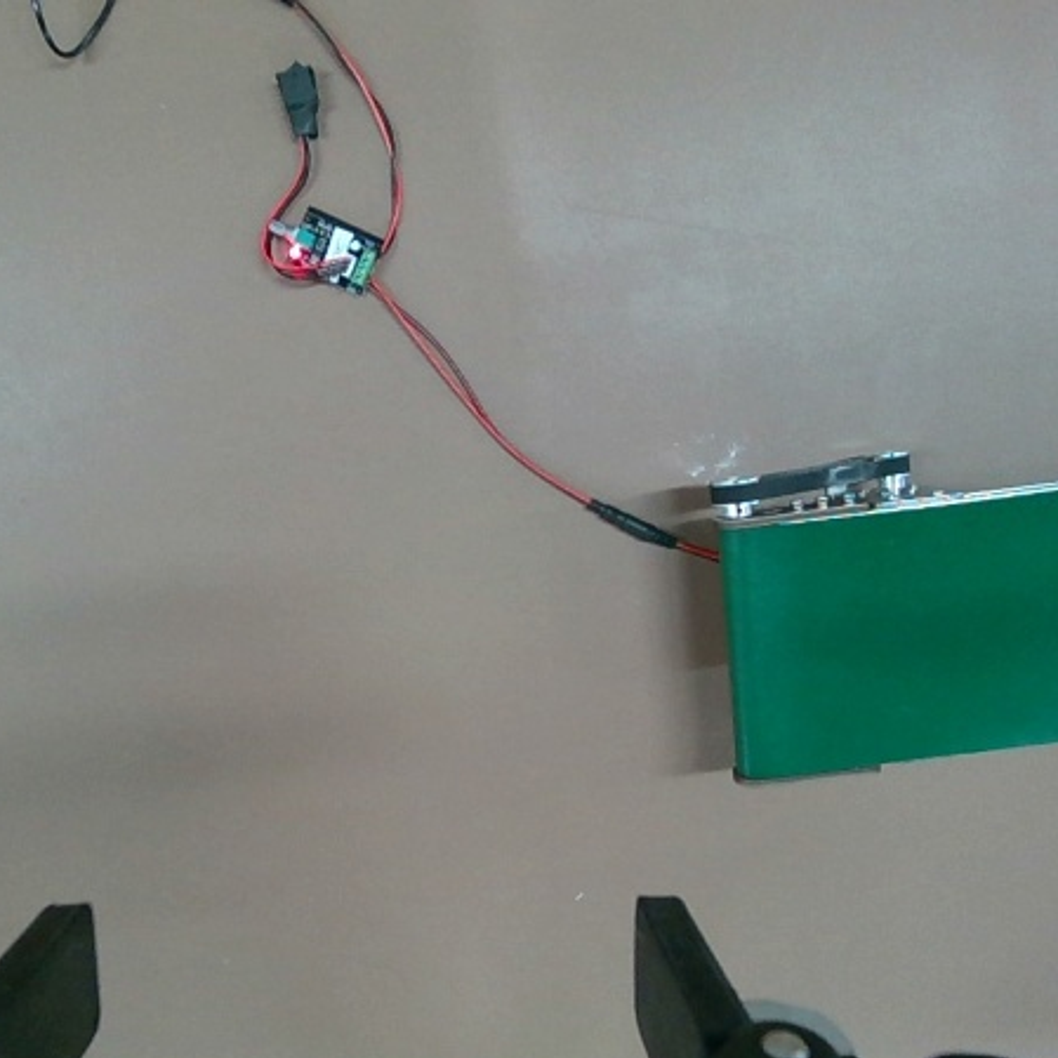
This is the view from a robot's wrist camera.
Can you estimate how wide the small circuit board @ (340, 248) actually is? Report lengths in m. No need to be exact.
About 0.04 m
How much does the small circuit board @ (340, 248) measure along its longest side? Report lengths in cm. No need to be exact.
About 5 cm
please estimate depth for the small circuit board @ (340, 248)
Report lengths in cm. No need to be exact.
About 54 cm
